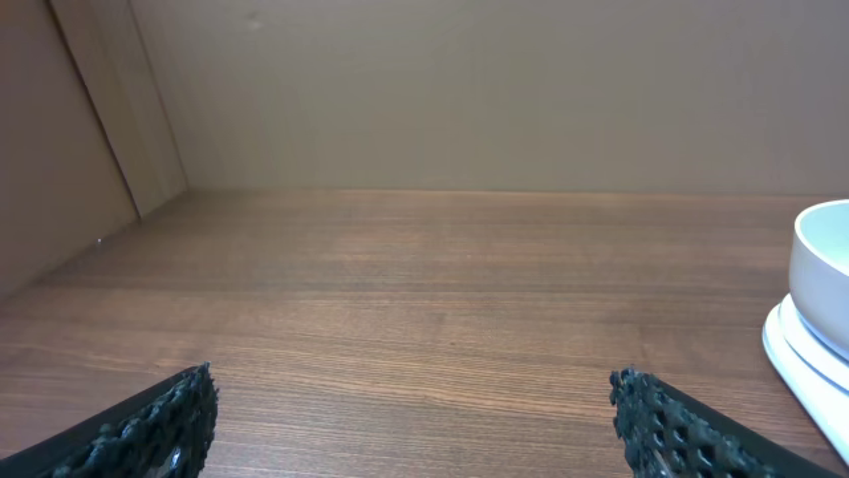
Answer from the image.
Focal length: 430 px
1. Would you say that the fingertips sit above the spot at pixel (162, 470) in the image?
yes
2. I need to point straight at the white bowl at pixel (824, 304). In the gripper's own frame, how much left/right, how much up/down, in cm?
24 cm to the right, 8 cm down
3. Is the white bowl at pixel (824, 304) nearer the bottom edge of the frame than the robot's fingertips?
no
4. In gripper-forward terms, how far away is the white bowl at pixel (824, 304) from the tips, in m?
approx. 0.14 m
